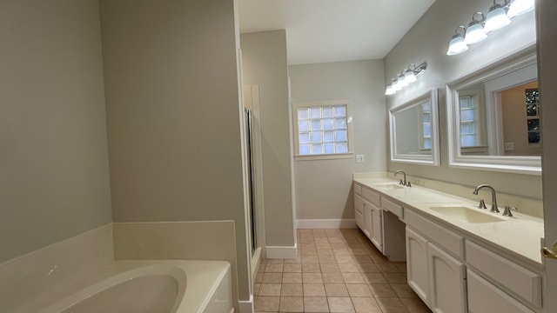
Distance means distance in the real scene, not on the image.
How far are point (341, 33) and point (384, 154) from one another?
191 cm

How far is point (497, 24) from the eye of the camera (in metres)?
1.42

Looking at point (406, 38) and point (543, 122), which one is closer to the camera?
point (543, 122)

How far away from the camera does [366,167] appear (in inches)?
141

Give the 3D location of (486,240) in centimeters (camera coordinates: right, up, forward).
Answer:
(98, -40, 106)

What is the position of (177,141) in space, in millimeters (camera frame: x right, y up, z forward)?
(-712, 108, 1585)

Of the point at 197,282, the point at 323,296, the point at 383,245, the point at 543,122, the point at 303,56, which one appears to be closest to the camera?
the point at 543,122

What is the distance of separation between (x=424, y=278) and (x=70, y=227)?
7.64ft

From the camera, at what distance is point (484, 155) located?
1726 mm

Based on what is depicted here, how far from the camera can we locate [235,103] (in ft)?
5.09

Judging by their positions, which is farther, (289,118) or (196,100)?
(289,118)

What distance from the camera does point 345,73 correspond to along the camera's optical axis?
11.7ft

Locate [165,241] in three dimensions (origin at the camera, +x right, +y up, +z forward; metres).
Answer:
(-0.80, -0.61, 1.60)

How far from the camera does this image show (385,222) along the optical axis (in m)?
2.42

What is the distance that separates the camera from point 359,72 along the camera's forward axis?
356 centimetres

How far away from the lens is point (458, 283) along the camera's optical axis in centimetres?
125

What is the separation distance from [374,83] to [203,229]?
3.30m

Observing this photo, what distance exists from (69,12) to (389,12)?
108 inches

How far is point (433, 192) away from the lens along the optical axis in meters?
2.22

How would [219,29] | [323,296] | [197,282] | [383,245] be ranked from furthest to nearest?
[383,245]
[323,296]
[219,29]
[197,282]

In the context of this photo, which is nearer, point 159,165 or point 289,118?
point 159,165

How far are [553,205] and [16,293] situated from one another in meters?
2.11

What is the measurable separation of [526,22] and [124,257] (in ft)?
9.90
